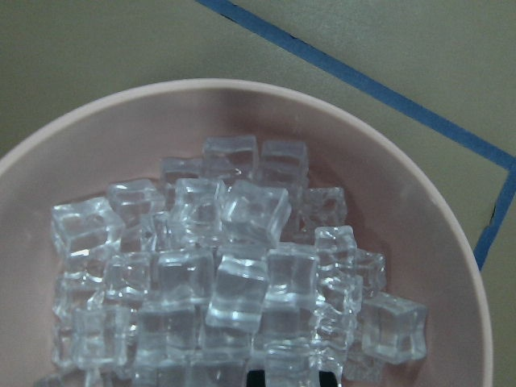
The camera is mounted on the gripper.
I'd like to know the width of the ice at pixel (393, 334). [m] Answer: The true width of the ice at pixel (393, 334) is 0.026 m.
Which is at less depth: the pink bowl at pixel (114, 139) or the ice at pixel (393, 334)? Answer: Between the pink bowl at pixel (114, 139) and the ice at pixel (393, 334), the one that comes first in depth is the pink bowl.
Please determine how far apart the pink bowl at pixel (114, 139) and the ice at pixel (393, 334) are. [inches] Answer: Between the pink bowl at pixel (114, 139) and the ice at pixel (393, 334), the distance is 5.8 in.
